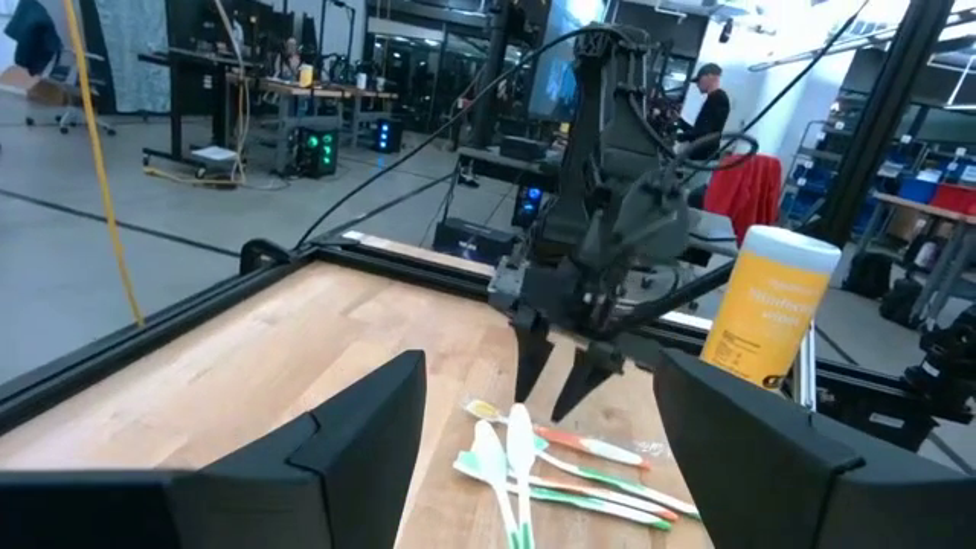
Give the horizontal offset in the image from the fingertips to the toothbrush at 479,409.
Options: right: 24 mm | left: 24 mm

left: 24 mm

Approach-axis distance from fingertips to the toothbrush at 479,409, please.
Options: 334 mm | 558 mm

334 mm

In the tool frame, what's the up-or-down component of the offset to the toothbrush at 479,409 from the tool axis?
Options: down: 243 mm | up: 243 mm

down: 243 mm

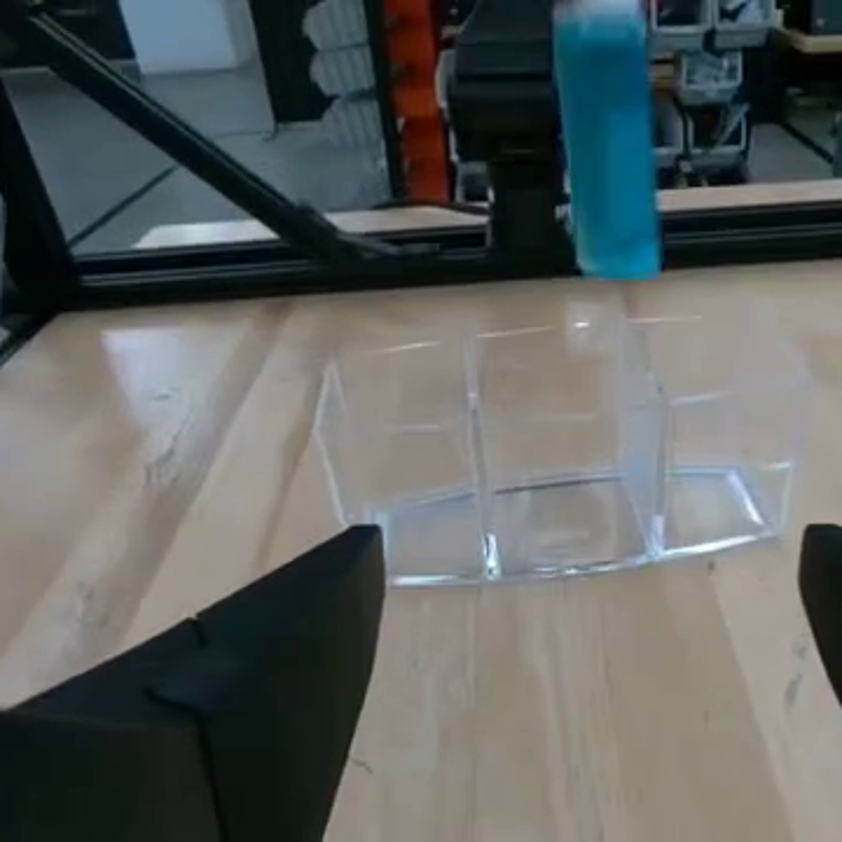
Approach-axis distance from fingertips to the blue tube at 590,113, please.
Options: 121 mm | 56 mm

121 mm

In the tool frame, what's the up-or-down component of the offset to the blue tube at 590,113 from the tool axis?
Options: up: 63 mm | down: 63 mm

up: 63 mm

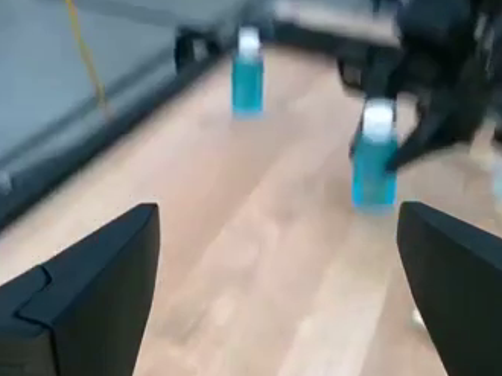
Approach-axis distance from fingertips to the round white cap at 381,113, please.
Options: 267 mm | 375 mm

267 mm

